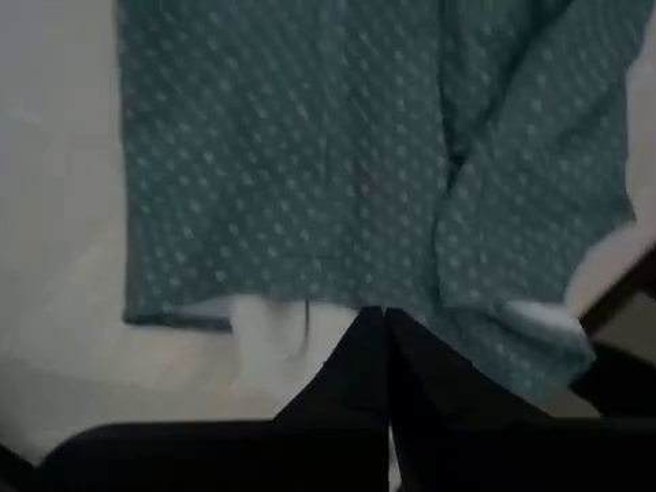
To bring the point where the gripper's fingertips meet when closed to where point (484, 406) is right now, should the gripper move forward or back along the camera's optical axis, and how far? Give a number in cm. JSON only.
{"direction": "back", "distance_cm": 5.0}

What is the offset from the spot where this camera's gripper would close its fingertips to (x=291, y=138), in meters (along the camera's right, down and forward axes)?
(-0.032, -0.068, 0.092)

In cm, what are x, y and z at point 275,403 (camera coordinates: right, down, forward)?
(-2.7, 8.3, 23.2)

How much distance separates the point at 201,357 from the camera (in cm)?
22.3

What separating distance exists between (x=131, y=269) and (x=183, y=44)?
0.336 ft

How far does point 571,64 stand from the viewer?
20.3 centimetres

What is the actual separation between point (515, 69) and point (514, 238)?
0.08 meters

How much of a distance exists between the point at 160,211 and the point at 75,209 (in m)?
0.04

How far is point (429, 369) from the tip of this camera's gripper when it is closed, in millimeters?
38

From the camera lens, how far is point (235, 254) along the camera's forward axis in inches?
8.33

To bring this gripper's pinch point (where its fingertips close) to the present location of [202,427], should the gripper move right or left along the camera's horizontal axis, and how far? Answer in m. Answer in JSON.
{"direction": "left", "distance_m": 0.026}

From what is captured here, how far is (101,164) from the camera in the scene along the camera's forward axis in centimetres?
20.1

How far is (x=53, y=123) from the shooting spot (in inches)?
7.71

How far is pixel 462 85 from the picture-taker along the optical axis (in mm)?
205

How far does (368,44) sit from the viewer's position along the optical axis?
0.20m

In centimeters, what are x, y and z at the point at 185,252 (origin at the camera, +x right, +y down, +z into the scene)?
(-6.6, 0.3, 20.9)

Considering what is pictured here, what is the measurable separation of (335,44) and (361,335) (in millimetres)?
153

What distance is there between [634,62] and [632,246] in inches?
3.83

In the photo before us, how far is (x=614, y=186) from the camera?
224 millimetres

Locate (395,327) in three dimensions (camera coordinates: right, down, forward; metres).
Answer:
(0.014, 0.017, 0.089)

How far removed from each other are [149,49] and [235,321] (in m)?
0.13

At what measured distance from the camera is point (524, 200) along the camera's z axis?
0.22 meters
